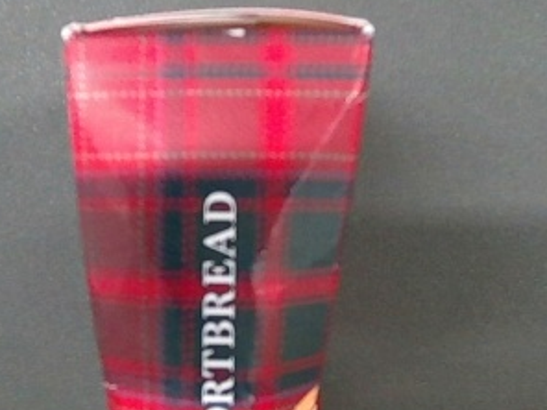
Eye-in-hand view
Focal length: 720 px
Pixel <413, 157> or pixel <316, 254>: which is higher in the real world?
It's pixel <316, 254>.

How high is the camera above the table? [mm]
It's 197 millimetres up.

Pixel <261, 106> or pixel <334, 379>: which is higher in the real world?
It's pixel <261, 106>.

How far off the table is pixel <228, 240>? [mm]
It's 100 millimetres up.

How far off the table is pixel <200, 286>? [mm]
Its height is 100 millimetres.

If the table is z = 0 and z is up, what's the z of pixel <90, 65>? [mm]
Its height is 99 millimetres.

